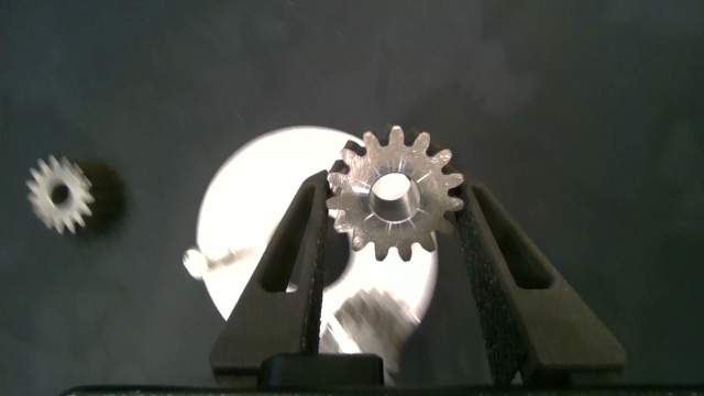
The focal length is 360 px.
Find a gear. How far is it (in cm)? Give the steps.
Position in the image: (389, 220)
Endpoints: (395, 127), (395, 246)
Size in pixels = 246 - 127 = 119 px
Physical size: about 3.6 cm
Distance from the camera = focal length * physical size / size in pixels = 360 * 3.6 / 119 = 10.9 cm
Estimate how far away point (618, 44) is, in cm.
17.7
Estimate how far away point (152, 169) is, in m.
0.223
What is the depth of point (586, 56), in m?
0.180
